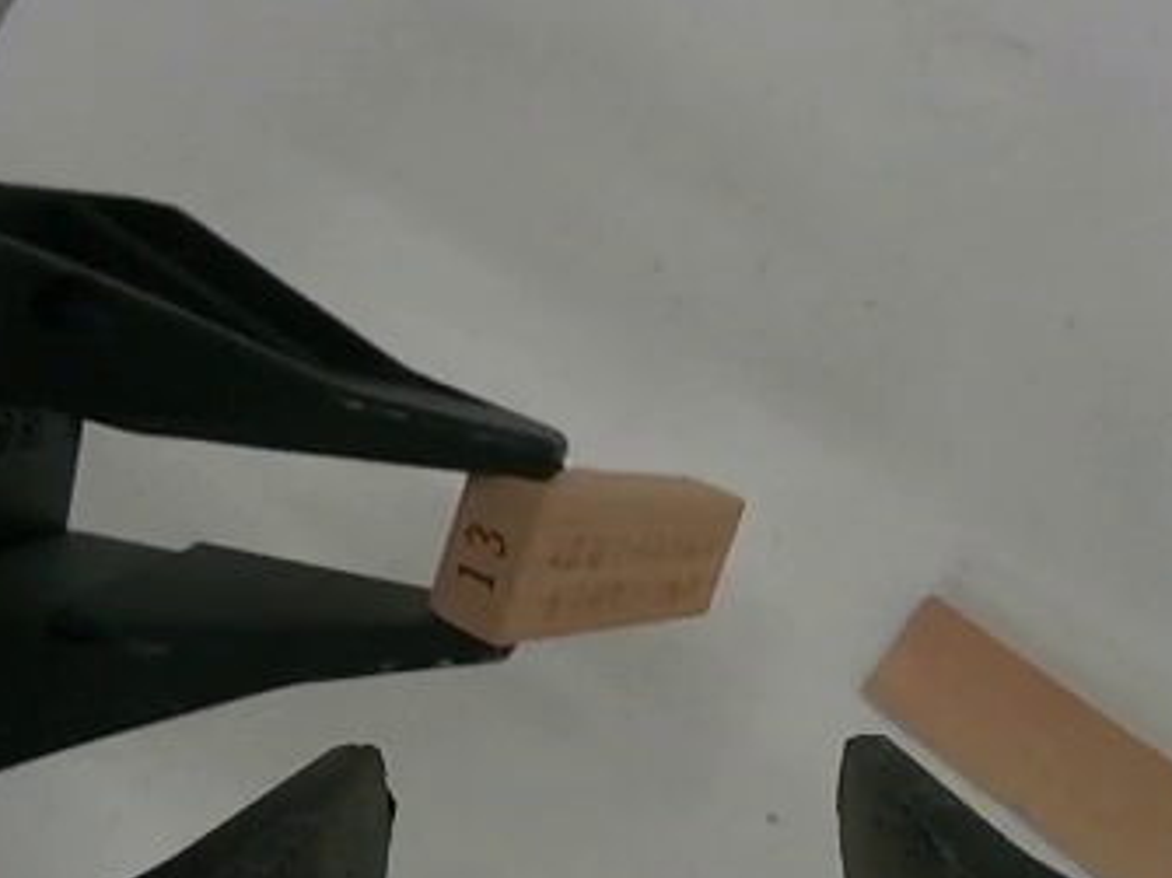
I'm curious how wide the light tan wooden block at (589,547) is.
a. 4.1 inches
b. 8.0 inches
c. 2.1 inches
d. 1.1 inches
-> d.
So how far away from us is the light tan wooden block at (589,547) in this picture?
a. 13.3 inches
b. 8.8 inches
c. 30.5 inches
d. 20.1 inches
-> b.
